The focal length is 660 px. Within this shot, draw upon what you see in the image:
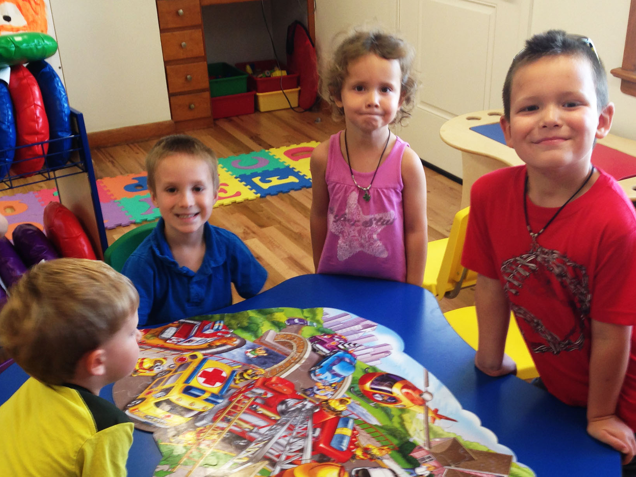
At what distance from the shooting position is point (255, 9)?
4502 millimetres

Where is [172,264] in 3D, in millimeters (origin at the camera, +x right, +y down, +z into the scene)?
(-303, 55, 1354)

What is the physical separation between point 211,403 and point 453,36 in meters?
2.47

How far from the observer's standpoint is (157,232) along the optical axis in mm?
1375

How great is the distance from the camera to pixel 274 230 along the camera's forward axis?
290 centimetres

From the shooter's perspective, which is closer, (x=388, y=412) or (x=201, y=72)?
(x=388, y=412)

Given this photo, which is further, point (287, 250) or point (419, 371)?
point (287, 250)

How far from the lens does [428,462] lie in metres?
0.91

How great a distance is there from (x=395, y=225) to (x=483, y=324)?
0.44m

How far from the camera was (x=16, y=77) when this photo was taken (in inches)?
70.6

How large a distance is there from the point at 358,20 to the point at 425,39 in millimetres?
649

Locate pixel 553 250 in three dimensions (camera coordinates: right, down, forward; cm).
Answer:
(35, 2, 99)

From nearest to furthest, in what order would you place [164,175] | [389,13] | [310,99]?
[164,175], [389,13], [310,99]

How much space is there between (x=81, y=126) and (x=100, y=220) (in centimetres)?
32

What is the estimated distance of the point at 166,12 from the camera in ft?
12.2

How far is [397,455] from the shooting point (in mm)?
924

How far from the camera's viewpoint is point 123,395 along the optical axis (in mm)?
1066

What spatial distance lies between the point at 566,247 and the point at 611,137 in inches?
59.5

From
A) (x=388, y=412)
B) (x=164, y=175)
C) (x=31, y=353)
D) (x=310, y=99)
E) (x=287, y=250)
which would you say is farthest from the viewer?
(x=310, y=99)

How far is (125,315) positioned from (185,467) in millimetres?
232

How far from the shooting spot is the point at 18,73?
5.90ft

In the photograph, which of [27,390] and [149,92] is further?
[149,92]

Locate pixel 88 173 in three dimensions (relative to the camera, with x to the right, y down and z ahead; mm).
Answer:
(-710, -199, 1995)
